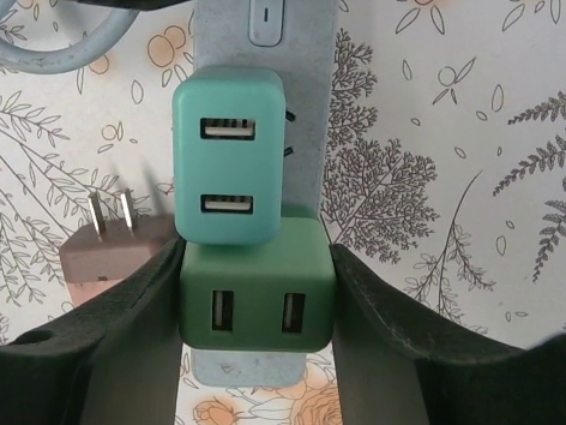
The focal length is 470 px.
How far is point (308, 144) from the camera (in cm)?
14.4
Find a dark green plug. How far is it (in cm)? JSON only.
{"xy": [258, 309], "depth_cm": 11.8}
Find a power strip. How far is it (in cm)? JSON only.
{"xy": [305, 37], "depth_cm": 13.1}
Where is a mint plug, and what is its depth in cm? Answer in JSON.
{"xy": [229, 155], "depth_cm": 11.1}
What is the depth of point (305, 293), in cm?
11.6
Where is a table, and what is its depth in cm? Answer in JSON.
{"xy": [503, 85], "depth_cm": 17.3}
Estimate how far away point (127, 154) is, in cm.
18.6
